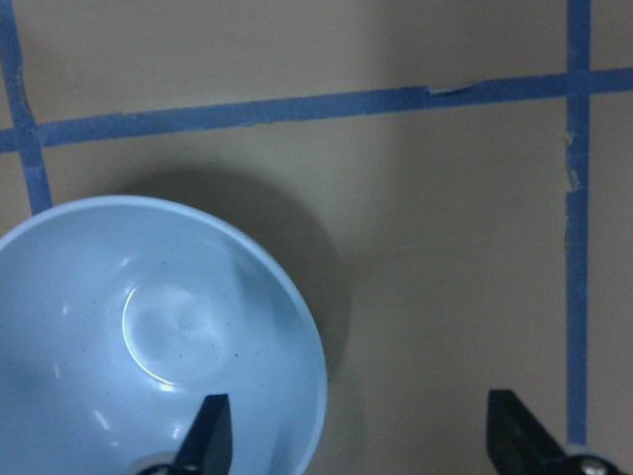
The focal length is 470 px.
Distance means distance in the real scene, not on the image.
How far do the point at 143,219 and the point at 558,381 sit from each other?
203 millimetres

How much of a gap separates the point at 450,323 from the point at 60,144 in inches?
7.58

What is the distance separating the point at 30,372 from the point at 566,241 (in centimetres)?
23.6

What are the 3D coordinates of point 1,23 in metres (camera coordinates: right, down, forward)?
(-0.130, -0.088, 0.194)

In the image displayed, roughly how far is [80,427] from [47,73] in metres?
0.151

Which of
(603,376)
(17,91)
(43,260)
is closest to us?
(43,260)

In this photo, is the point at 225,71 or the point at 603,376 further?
the point at 603,376

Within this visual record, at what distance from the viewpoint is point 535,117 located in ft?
0.649

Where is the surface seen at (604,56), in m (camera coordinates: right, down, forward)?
(0.120, -0.075, 0.192)

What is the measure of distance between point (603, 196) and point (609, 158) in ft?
0.055

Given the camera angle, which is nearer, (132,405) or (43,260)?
(43,260)

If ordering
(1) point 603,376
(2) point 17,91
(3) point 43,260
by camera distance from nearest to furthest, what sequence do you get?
(3) point 43,260
(2) point 17,91
(1) point 603,376

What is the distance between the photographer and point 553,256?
212mm

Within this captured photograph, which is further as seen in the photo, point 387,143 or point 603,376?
point 603,376

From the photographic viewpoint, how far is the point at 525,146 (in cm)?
20.1

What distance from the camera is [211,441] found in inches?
4.74

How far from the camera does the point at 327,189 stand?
0.207m

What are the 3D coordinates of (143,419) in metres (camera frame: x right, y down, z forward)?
(-0.079, 0.083, 0.216)

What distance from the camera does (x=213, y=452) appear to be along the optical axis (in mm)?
120

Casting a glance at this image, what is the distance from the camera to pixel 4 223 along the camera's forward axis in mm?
215

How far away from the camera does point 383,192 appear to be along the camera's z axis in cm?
20.6

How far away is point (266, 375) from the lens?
20.6 centimetres

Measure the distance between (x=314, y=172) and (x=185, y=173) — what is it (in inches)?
2.23
